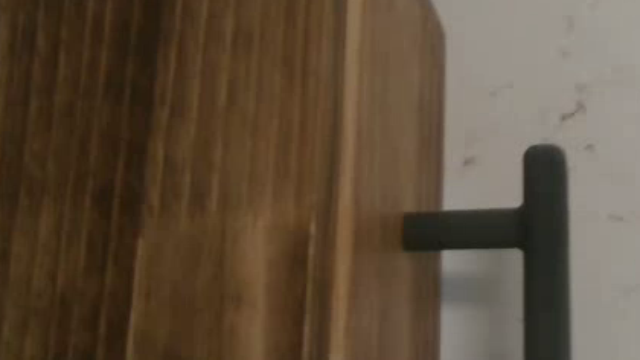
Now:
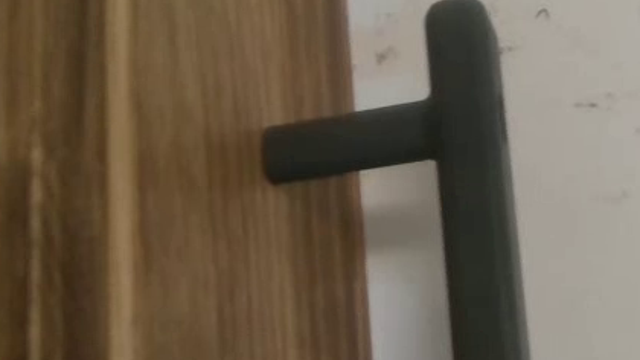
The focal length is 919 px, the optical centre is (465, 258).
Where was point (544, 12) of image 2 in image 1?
[591, 147]
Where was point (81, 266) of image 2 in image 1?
[326, 294]
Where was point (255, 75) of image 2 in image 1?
[403, 177]
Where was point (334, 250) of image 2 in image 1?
[427, 302]
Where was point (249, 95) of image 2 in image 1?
[400, 190]
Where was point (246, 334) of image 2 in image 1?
[388, 352]
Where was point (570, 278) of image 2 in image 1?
[592, 343]
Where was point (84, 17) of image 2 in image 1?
[336, 141]
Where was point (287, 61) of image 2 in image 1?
[417, 166]
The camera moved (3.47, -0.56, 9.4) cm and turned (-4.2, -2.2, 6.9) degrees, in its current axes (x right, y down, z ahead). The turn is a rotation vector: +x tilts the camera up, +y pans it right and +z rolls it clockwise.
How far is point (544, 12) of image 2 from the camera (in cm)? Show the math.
Same point in image 1: (591, 147)
Lens distortion: small
Corrected for the turn = (591, 147) rotated by (4.2, 2.2, -6.9) degrees = (610, 60)
Disparity in x = 610 - 544 = 66 px
Pixels from centre = 610 - 465 = 145 px
Depth = (focal length * move right - pixels from centre * move ahead) / disparity = (919 * 3.47 - 145 * 9.4) / 66 = (3188.93 - 1363) / 66 = 1825.93 / 66 = 27.7 cm
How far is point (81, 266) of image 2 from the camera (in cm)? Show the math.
Same point in image 1: (326, 294)
Lens distortion: small
Corrected for the turn = (326, 294) rotated by (4.2, 2.2, -6.9) degrees = (363, 241)
Disparity in x = 363 - 81 = 282 px
Pixels from centre = 363 - 465 = -102 px
Depth = (focal length * move right - pixels from centre * move ahead) / disparity = (919 * 3.47 - (-102) * 9.4) / 282 = (3188.93 - (-958.8)) / 282 = 4147.73 / 282 = 14.7 cm
